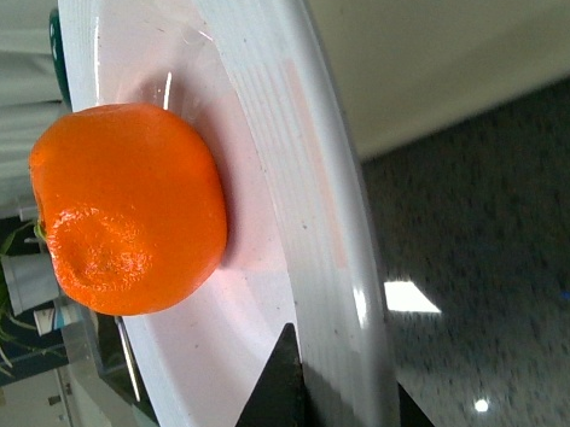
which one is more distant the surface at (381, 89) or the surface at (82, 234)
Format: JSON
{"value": "surface at (381, 89)"}

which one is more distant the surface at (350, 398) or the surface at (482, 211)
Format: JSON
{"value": "surface at (482, 211)"}

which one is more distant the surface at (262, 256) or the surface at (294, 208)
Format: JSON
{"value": "surface at (262, 256)"}

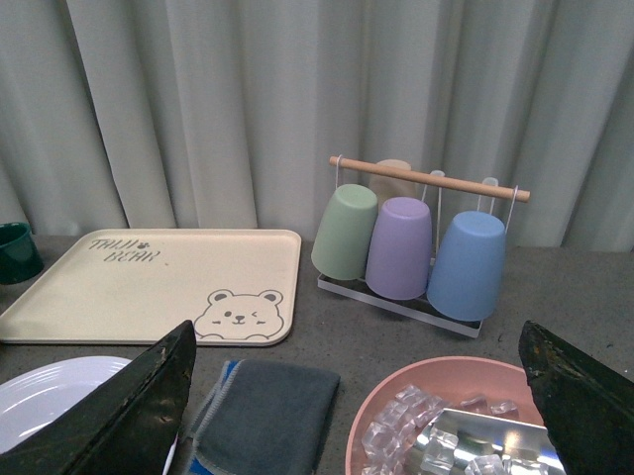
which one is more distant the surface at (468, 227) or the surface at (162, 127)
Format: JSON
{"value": "surface at (162, 127)"}

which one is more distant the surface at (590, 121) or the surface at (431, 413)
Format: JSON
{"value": "surface at (590, 121)"}

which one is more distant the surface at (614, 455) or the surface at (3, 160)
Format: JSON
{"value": "surface at (3, 160)"}

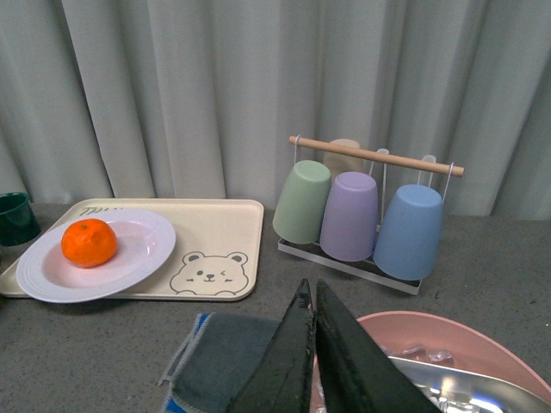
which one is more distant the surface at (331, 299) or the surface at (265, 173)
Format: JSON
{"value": "surface at (265, 173)"}

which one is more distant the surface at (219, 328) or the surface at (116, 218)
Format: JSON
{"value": "surface at (116, 218)"}

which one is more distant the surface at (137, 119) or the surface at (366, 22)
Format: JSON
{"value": "surface at (137, 119)"}

